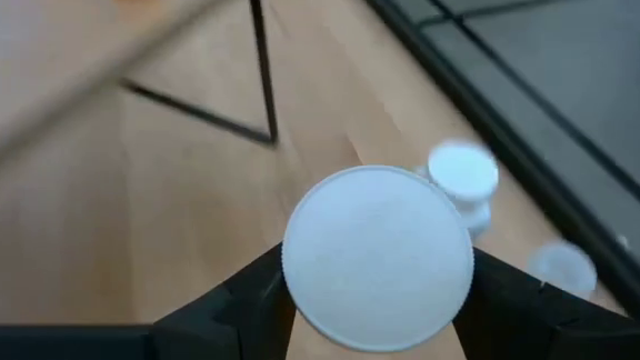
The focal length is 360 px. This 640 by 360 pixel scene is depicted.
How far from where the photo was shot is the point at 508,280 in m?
0.072

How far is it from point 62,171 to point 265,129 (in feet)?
0.563

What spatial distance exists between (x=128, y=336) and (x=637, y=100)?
2.228 metres

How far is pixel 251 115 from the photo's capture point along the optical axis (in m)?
0.344

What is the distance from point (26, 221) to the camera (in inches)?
10.82

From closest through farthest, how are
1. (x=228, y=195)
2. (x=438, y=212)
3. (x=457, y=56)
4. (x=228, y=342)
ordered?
1. (x=228, y=342)
2. (x=438, y=212)
3. (x=228, y=195)
4. (x=457, y=56)

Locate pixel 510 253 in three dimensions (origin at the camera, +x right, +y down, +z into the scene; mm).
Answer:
(138, 54, 252)

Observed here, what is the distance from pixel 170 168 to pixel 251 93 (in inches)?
4.42

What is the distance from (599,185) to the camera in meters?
1.337

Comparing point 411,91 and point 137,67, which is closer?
point 137,67

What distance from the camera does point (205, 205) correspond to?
0.283m

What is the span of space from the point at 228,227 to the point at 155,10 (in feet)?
0.492

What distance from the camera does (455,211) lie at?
0.280 ft

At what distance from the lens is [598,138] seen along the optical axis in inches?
58.39

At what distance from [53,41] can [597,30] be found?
102.73 inches

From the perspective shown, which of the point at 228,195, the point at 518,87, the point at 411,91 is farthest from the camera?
the point at 518,87

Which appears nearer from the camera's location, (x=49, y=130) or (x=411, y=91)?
(x=49, y=130)

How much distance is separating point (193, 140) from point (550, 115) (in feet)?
5.624

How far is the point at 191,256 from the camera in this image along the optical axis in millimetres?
255

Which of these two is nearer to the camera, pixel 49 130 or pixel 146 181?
pixel 49 130

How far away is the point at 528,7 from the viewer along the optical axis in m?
2.134

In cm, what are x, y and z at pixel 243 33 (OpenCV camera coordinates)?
(-9.0, -17.3, 43.1)

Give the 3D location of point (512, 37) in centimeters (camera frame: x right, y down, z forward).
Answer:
(105.9, -78.3, 193.7)
